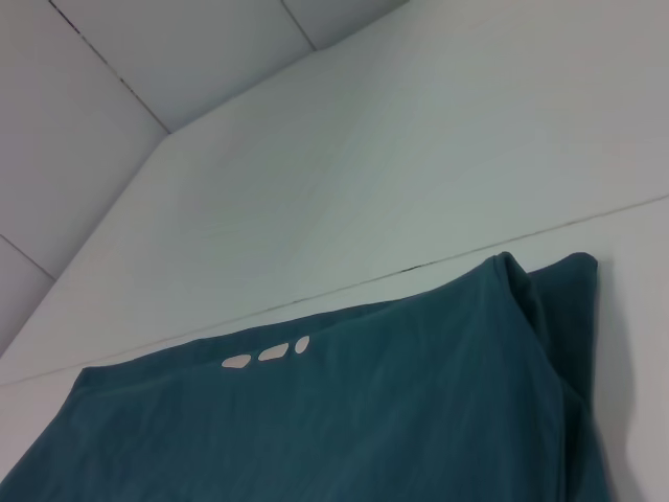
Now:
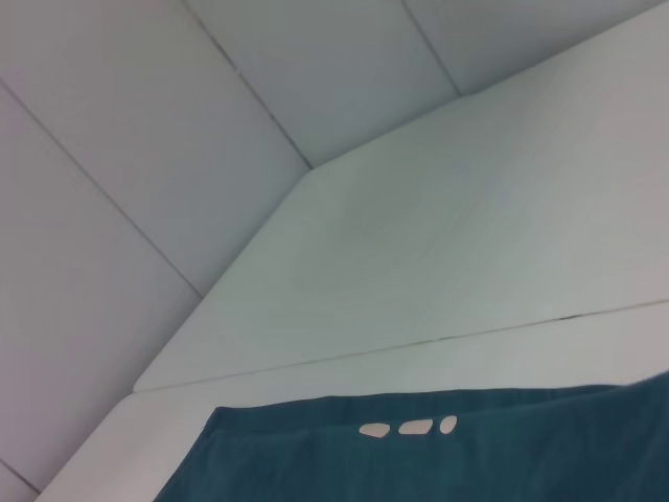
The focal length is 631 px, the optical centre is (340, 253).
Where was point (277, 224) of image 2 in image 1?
[134, 195]
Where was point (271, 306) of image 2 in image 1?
[126, 284]
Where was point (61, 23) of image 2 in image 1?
out of view
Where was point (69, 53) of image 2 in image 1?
out of view
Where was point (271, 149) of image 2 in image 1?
[121, 114]
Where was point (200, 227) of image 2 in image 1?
[45, 204]
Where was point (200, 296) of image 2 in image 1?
[52, 279]
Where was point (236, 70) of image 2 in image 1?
[72, 29]
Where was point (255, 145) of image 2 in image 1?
[102, 111]
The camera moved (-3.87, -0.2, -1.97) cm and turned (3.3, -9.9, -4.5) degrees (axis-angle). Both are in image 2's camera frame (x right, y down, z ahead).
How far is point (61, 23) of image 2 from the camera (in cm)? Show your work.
Same point in image 1: out of view, so can't triangulate
Estimated depth ≈ 102.1 cm
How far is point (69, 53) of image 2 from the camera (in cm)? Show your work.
Same point in image 1: out of view, so can't triangulate
Estimated depth ≈ 102.5 cm
